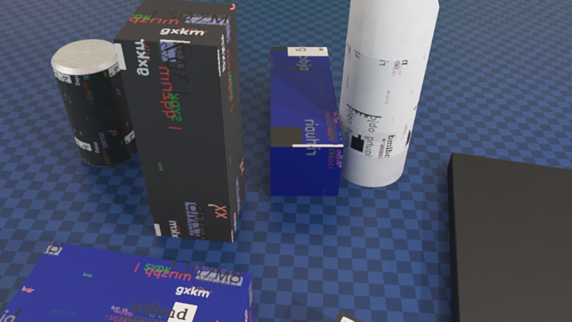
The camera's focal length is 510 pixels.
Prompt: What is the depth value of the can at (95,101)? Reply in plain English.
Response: It's roughly 49.8 centimeters from the lens.

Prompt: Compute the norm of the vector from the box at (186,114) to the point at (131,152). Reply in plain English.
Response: They're about 19.7 centimeters apart.

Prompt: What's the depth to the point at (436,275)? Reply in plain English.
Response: Estimated at 45.4 centimeters.

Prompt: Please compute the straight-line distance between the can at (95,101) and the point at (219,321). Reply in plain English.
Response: About 26.6 centimeters.

